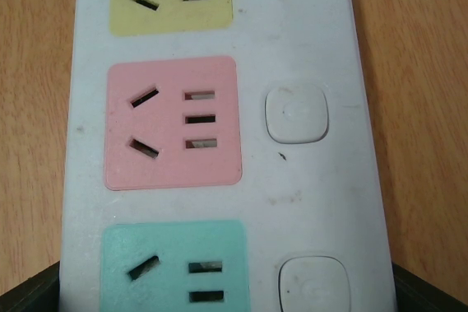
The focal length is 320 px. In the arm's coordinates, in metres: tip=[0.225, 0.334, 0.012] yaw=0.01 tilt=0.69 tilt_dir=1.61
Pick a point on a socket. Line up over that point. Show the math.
Socket: pixel (176, 297)
Spot straight below the gripper: (224, 274)
Offset right in the picture ~ -0.010 m
Offset up in the picture ~ -0.003 m
Picture right, in the arm's axes = (cos(yaw), sin(yaw)) = (cos(0.01), sin(0.01)) = (1.000, 0.010)
Picture up, in the arm's axes = (-sin(yaw), cos(yaw)) = (-0.010, 1.000)
Move = offset right * picture right + offset up * picture up = -0.010 * (1.000, 0.010) + (-0.003) * (-0.010, 1.000) = (-0.010, -0.003) m
New position = tip + move = (0.225, 0.334) + (-0.010, -0.003) = (0.215, 0.331) m
Distance to move = sqrt((-0.010)**2 + (-0.003)**2) = 0.010 m
Lined up to begin with (within 0.02 m)? 0.010 < 0.02, so yes
